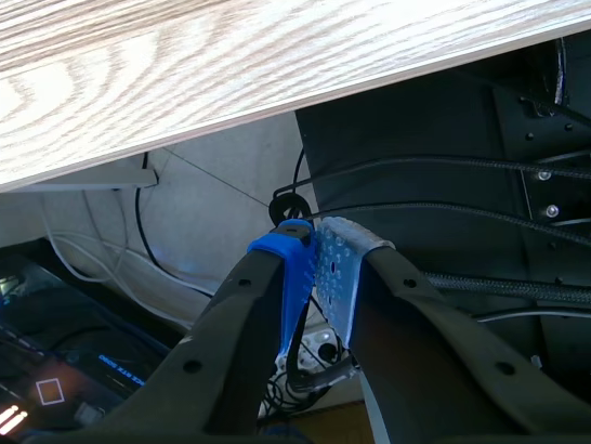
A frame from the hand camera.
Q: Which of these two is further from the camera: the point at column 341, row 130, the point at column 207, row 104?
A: the point at column 341, row 130
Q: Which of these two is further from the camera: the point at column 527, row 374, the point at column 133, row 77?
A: the point at column 133, row 77
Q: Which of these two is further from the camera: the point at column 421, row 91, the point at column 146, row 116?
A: the point at column 421, row 91
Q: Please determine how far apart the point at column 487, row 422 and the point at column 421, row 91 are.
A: Approximately 33.3 cm.
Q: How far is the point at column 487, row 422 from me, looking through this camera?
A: 6.2 cm from the camera.
